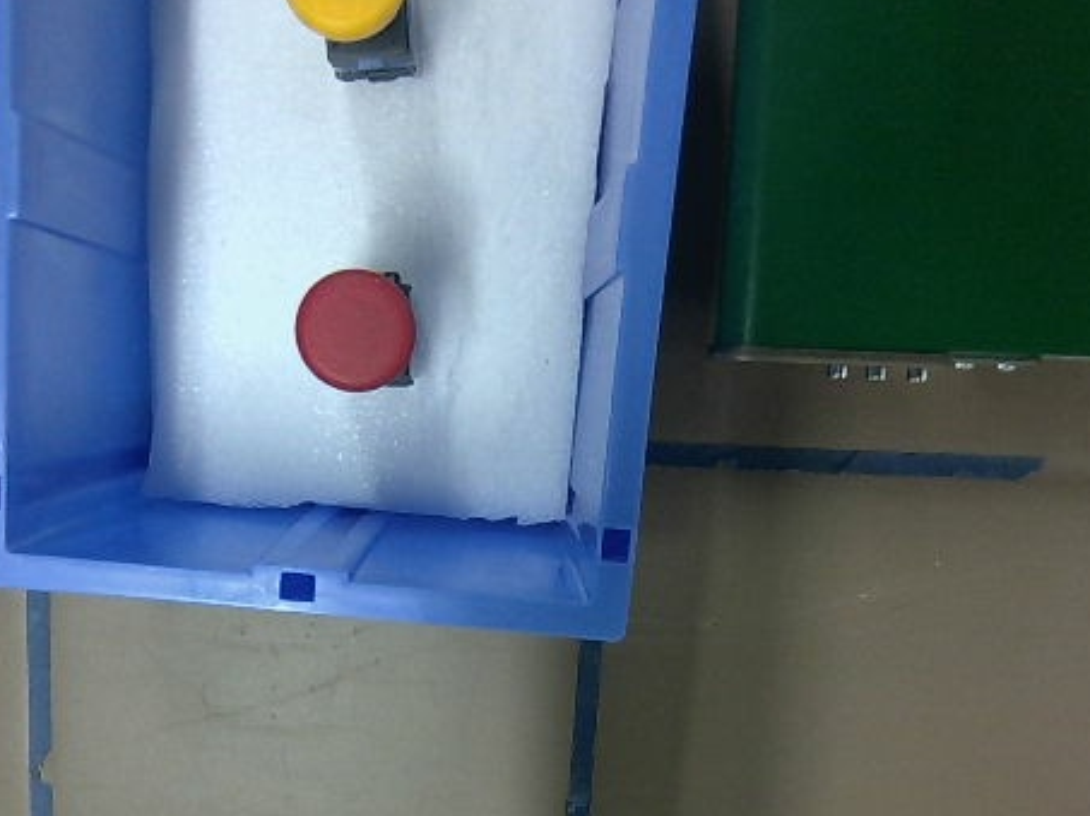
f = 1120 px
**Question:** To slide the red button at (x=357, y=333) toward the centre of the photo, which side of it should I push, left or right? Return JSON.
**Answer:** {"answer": "left"}

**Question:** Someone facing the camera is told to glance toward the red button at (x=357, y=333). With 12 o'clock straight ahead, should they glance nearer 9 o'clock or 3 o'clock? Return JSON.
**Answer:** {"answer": "3 o'clock"}

